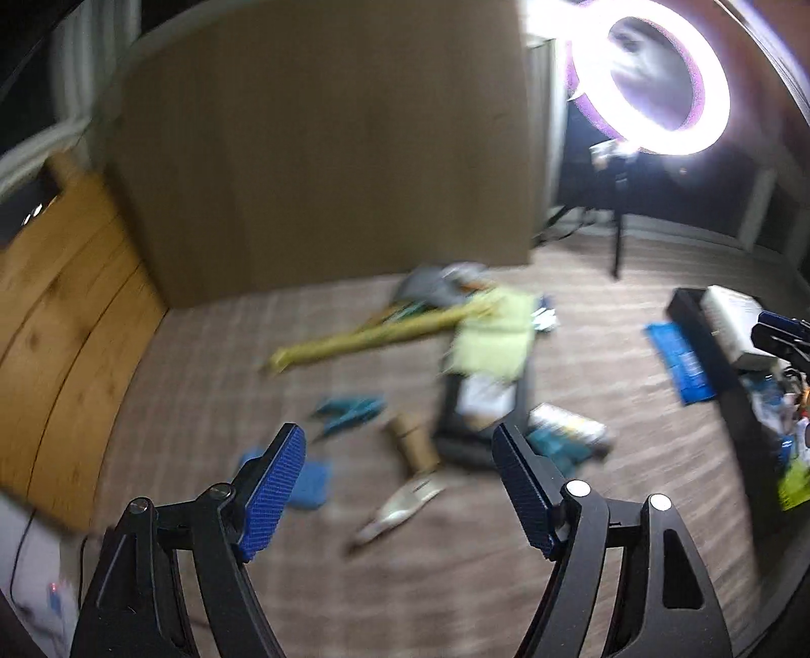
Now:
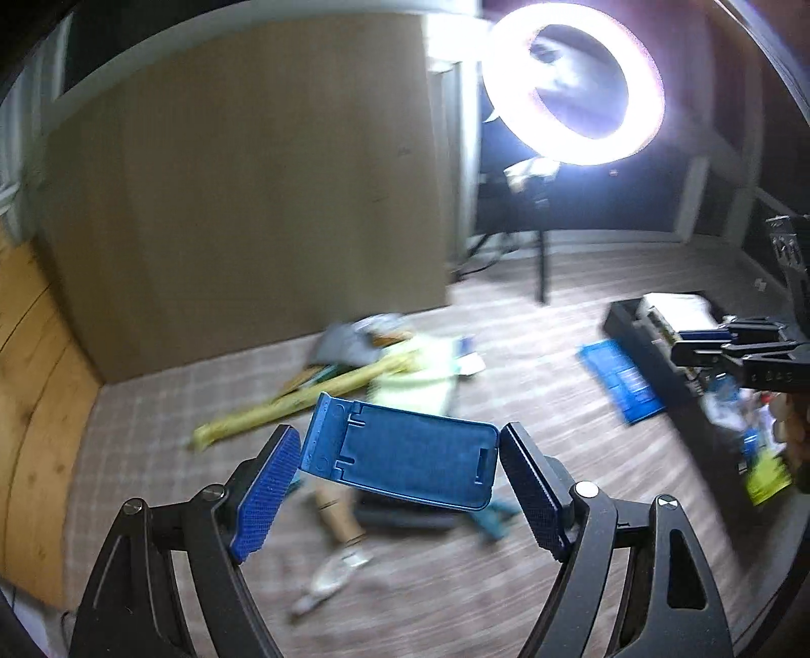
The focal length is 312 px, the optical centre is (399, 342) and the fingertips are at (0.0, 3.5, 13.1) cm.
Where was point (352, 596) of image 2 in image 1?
[417, 528]
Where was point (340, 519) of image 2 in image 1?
[418, 447]
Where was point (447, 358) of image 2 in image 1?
[528, 312]
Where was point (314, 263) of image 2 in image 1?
[409, 207]
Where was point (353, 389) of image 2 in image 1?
[440, 327]
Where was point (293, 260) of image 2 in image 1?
[389, 202]
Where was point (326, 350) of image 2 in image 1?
[413, 289]
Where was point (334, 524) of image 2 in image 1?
[411, 452]
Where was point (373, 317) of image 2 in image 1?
[459, 266]
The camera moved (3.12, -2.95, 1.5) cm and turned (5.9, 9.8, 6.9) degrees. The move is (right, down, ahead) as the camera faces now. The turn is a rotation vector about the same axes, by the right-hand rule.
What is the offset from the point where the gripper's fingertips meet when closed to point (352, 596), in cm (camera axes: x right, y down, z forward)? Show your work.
In image 1: (417, 528)
Lens distortion: too large to triangulate
Depth by eye: about 16.6 cm
Right of the camera: about -3.4 cm
Down from the camera: about 18.1 cm
Offset = (right, down, depth) - fingertips = (-3.4, 18.1, 16.6) - (0.0, 3.5, 13.1) = (-3.4, 14.6, 3.5) cm
Between the fingers? no
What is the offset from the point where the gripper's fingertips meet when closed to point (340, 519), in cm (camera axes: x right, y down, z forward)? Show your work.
In image 1: (418, 447)
Lens distortion: too large to triangulate
Depth by eye: about 20.4 cm
Right of the camera: about -4.4 cm
Down from the camera: about 13.2 cm
Offset = (right, down, depth) - fingertips = (-4.4, 13.2, 20.4) - (0.0, 3.5, 13.1) = (-4.4, 9.7, 7.3) cm
Between the fingers? no
